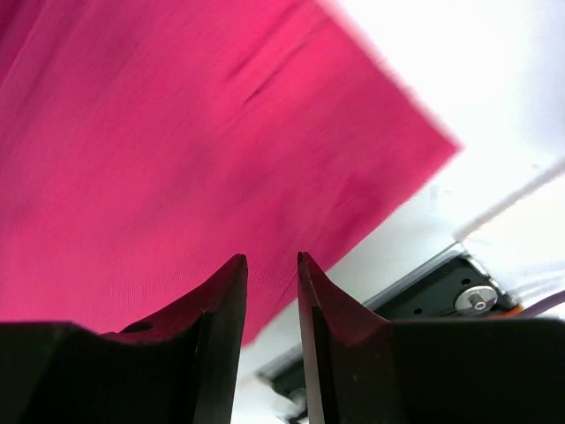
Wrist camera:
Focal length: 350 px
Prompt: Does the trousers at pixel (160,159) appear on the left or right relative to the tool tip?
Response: left

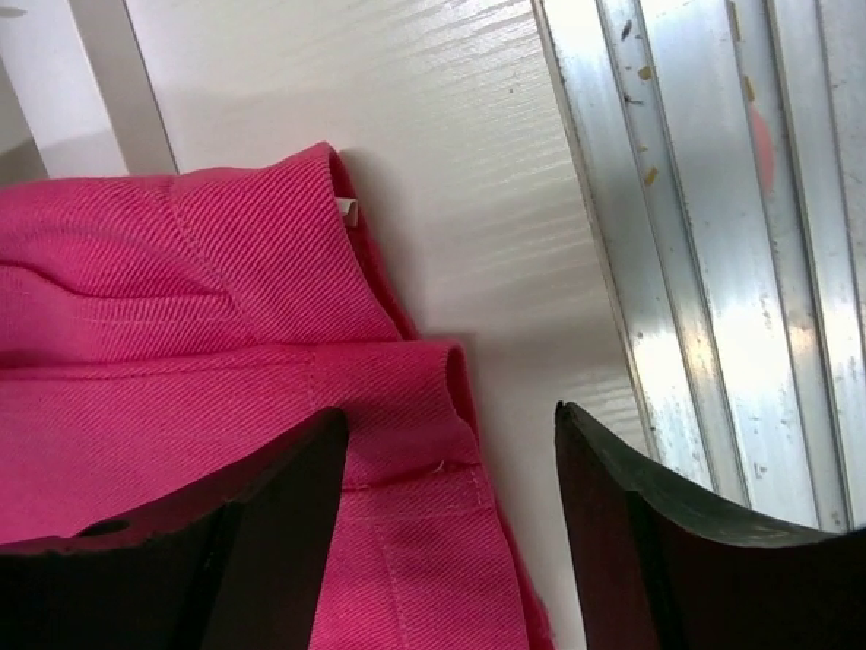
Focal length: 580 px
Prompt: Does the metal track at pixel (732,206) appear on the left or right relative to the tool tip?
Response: right

